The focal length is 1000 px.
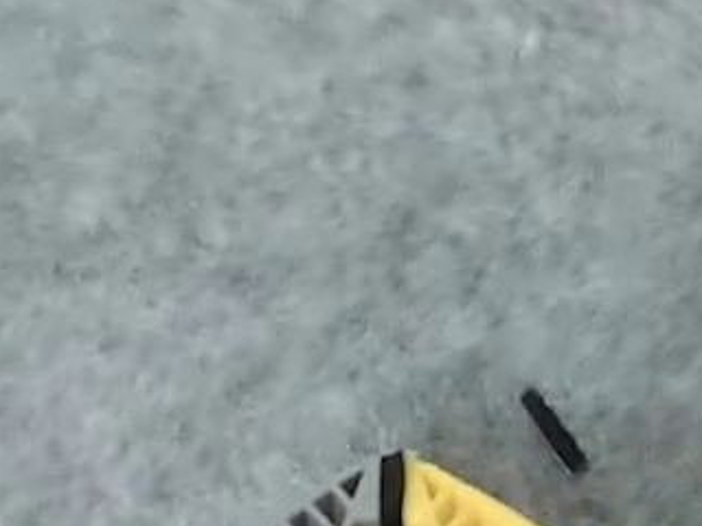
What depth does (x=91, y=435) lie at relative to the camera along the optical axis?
0.444 feet

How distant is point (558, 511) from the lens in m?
0.132

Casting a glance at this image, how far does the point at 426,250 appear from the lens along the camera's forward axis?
138 millimetres

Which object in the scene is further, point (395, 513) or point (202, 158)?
point (202, 158)

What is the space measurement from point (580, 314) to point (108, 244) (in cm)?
6.5

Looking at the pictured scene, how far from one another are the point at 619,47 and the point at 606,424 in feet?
0.176

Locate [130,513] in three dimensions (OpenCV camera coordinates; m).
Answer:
(-0.029, 0.033, 0.134)

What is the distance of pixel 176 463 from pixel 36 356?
0.023 m

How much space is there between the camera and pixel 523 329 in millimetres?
136

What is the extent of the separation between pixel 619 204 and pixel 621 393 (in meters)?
0.027

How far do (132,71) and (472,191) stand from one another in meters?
0.049

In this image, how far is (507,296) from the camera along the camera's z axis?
0.137m

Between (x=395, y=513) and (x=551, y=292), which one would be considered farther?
(x=551, y=292)

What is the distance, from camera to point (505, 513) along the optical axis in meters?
0.112

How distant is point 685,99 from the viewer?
141 millimetres

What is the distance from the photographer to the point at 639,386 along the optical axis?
0.441ft

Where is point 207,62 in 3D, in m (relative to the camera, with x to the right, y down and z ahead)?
(-0.020, -0.027, 0.142)

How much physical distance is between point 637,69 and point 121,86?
0.236 feet

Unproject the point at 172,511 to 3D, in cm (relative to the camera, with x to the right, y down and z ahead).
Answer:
(-2.4, 3.3, 13.4)

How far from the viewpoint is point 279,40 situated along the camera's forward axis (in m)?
0.143
